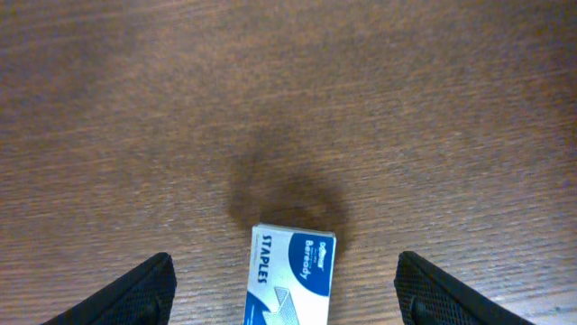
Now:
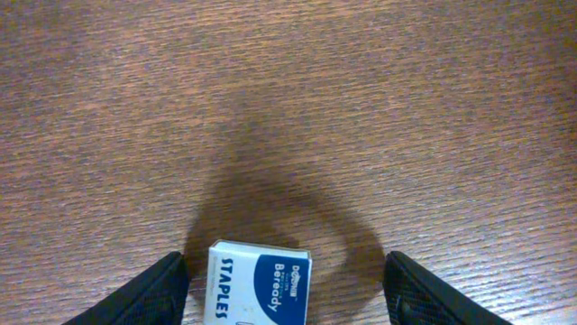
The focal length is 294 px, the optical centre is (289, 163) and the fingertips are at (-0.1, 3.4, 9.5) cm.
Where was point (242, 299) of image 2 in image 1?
[279, 268]
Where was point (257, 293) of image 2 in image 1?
[291, 264]
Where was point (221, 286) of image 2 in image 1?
[262, 257]
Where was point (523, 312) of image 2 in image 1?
[528, 294]
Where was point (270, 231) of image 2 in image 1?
[302, 216]
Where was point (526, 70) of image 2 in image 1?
[531, 77]
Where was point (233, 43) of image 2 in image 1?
[271, 61]
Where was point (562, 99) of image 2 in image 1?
[566, 102]
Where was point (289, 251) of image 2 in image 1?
[318, 232]
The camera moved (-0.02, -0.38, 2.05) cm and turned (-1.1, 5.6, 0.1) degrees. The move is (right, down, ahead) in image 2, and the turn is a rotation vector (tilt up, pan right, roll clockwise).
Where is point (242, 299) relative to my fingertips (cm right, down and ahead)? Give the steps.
In image 1: (279, 268)
Lens distortion: small
Without the rotation = (279, 268) rotated by (1.1, -5.6, -0.1) degrees = (250, 263)
Parallax in y = 263 - 299 = -36 px
Pixels from centre = 263 - 163 = 100 px
Depth = (focal length * move down - pixels from centre * move ahead) / parallax = (294 * (-0.38) - 100 * 2.05) / (-36) = (-111.72 - 205) / (-36) = -316.72 / (-36) = 8.8 cm
Right of the camera = (x - centre x) * depth / focal length = (242 - 289) * 8.8 / 294 = -1.4 cm
Down from the camera = (y - centre y) * depth / focal length = (299 - 163) * 8.8 / 294 = 4.1 cm
From the fingertips = (right, down, depth) - fingertips = (-1.4, 4.1, 8.8) - (-0.1, 3.4, 9.5) = (-1.3, 0.7, -0.7) cm
Would the fingertips close on that exact spot? yes
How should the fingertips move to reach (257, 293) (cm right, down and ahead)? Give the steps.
In image 1: (291, 264)
Lens distortion: small
Without the rotation = (291, 264) rotated by (1.1, -5.6, -0.1) degrees = (262, 258)
Parallax in y = 258 - 293 = -35 px
Pixels from centre = 258 - 163 = 95 px
Depth = (focal length * move down - pixels from centre * move ahead) / parallax = (294 * (-0.38) - 95 * 2.05) / (-35) = (-111.72 - 194.75) / (-35) = -306.47 / (-35) = 8.8 cm
Right of the camera = (x - centre x) * depth / focal length = (257 - 289) * 8.8 / 294 = -1.0 cm
Down from the camera = (y - centre y) * depth / focal length = (293 - 163) * 8.8 / 294 = 3.9 cm
From the fingertips = (right, down, depth) - fingertips = (-1.0, 3.9, 8.8) - (-0.1, 3.4, 9.5) = (-0.9, 0.5, -0.7) cm
Would the fingertips close on that exact spot? yes
